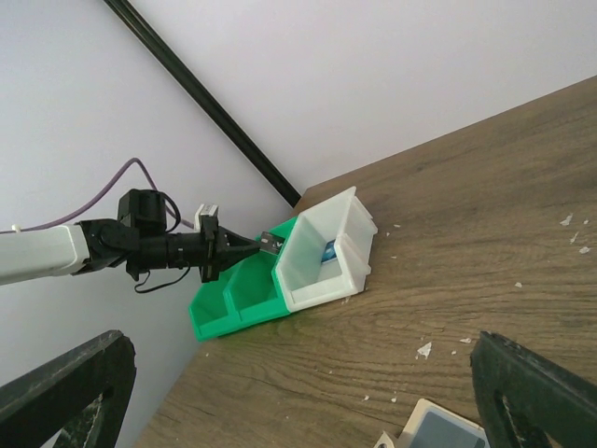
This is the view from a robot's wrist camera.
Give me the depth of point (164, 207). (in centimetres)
About 59 cm
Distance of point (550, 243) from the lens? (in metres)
About 0.36 m
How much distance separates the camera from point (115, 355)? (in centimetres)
About 9 cm
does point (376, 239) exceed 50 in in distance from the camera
Nope
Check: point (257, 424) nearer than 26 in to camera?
Yep
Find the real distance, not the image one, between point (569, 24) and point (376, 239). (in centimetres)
About 39 cm
